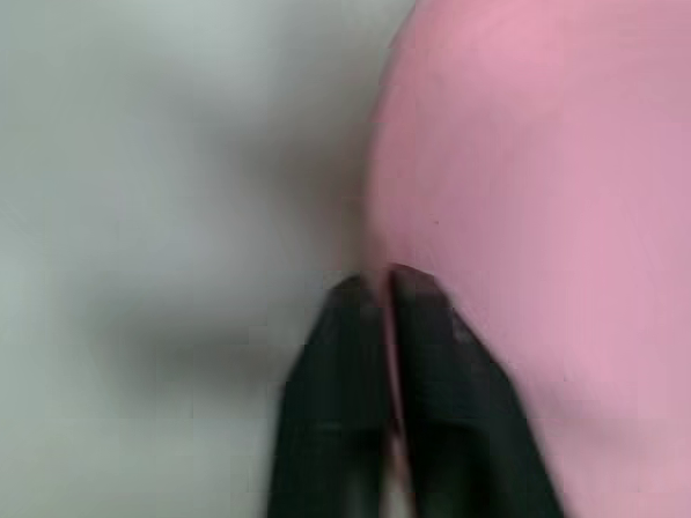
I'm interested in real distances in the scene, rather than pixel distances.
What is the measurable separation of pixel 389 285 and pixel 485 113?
0.05 metres

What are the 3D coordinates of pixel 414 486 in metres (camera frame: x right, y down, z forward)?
(0.010, 0.034, 0.068)

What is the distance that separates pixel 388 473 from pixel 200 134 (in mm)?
87

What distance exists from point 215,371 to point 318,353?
0.04m

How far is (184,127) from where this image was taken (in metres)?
0.11

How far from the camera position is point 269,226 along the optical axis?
0.11 m

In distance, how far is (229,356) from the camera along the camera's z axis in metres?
0.10

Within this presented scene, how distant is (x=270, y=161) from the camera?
0.11 m

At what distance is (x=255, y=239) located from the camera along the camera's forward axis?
109 mm

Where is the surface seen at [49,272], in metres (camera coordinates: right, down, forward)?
(-0.063, 0.003, 0.094)

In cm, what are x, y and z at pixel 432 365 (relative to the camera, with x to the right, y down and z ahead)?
(1.3, 1.6, 6.7)

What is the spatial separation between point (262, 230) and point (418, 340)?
2.12 inches

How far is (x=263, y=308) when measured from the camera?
105 mm

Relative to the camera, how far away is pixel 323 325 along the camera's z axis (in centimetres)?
7.3

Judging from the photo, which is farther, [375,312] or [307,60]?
[307,60]

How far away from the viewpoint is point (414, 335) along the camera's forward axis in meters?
0.07

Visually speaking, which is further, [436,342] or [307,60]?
[307,60]

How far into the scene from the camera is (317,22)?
0.403 ft
